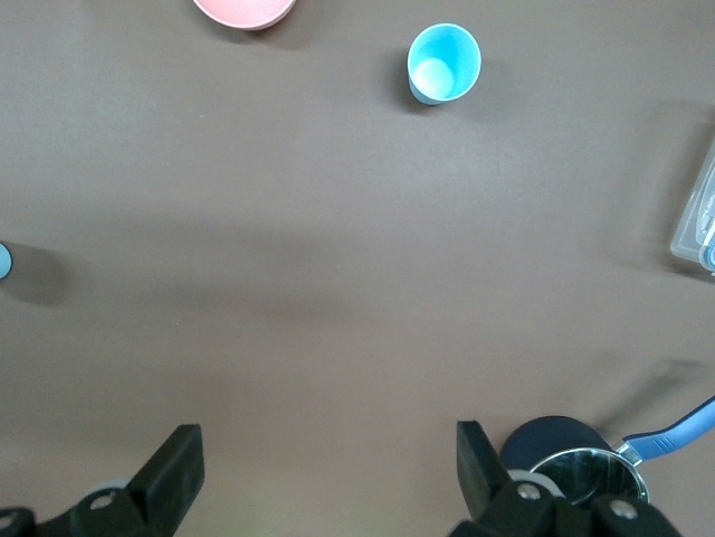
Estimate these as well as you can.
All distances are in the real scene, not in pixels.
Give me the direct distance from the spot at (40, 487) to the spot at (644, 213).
About 37.5 inches.
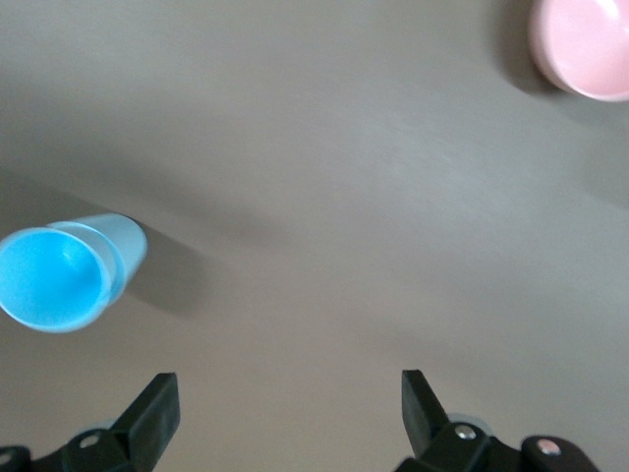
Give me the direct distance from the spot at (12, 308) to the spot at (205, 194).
About 7.0 inches.
